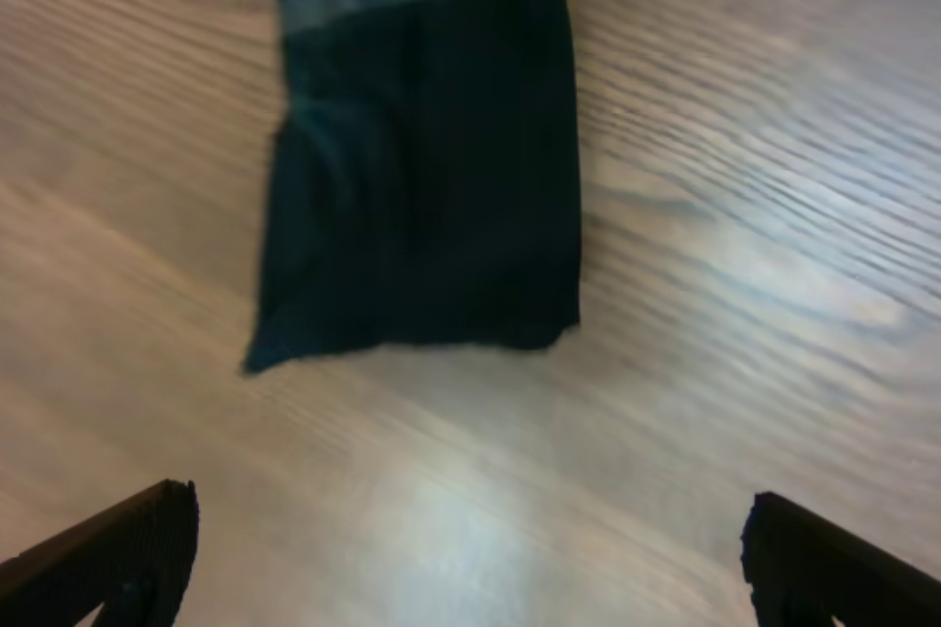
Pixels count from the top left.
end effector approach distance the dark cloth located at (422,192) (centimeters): 13.3
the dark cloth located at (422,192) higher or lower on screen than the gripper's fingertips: higher
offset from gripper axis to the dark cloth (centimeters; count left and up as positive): (1.6, 2.2)
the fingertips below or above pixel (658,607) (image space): above
